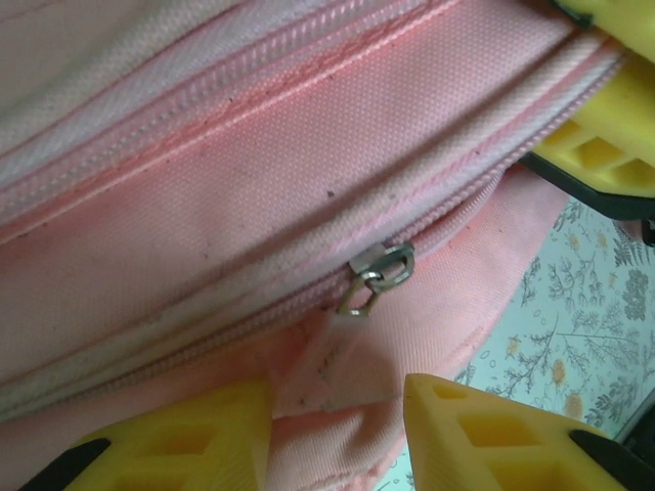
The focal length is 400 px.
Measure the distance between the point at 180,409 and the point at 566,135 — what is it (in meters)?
0.096

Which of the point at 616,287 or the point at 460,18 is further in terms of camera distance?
the point at 616,287

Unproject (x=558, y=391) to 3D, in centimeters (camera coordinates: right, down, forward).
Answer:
(20.4, 13.1, 35.5)

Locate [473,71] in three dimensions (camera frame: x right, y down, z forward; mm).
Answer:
(27, -33, 74)

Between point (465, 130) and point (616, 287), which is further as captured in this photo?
point (616, 287)

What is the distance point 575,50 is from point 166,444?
10.2 cm

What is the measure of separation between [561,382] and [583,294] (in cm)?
9.6

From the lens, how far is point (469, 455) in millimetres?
58

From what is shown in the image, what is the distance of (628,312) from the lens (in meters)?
0.438

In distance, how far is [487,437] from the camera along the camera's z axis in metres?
0.072

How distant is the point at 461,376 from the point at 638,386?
0.271 meters

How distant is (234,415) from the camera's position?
7.1cm

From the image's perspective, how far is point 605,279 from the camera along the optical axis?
0.423m

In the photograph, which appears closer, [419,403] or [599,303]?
[419,403]

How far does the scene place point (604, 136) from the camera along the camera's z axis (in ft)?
0.262

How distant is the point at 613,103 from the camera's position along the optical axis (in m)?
0.075

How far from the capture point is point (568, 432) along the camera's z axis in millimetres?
63
